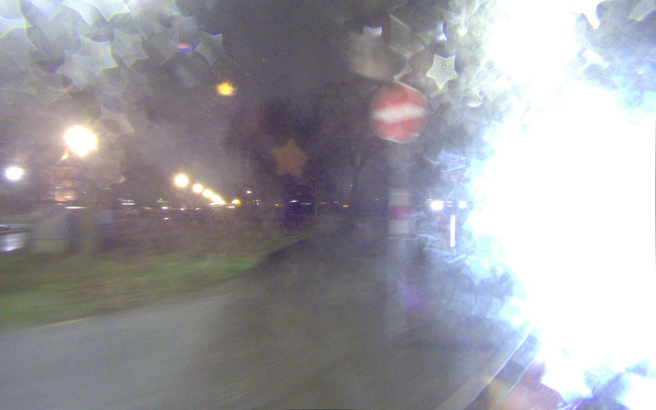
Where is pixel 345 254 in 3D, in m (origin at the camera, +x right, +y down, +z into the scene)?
(0.64, 1.51, 9.91)

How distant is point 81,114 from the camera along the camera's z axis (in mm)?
7303

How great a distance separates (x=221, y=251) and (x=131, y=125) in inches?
158

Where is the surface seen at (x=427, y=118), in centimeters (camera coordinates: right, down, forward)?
(110, -84, 362)

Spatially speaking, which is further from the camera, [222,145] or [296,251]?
[222,145]

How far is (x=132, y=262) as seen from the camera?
7.83 meters

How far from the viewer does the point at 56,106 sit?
764 cm

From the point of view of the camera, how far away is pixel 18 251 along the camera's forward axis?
10.9 m

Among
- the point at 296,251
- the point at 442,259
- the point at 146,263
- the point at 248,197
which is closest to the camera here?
the point at 146,263

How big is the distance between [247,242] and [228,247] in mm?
1729

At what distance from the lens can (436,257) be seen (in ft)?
32.1

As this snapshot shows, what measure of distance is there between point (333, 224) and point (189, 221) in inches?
363

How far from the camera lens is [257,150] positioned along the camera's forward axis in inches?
1055

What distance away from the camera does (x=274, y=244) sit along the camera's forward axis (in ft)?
38.7

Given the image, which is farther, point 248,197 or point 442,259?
point 248,197

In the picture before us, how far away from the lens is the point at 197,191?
58.7 m

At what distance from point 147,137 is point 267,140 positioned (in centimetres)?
2053

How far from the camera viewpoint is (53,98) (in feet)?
24.9

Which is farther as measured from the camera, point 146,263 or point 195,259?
point 195,259

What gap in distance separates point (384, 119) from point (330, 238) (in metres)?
11.0

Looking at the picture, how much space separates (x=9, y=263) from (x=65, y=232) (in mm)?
2189

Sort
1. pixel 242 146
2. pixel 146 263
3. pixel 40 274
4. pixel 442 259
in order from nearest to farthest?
pixel 40 274, pixel 146 263, pixel 442 259, pixel 242 146

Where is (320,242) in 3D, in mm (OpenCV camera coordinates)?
(-115, 1539, 13111)
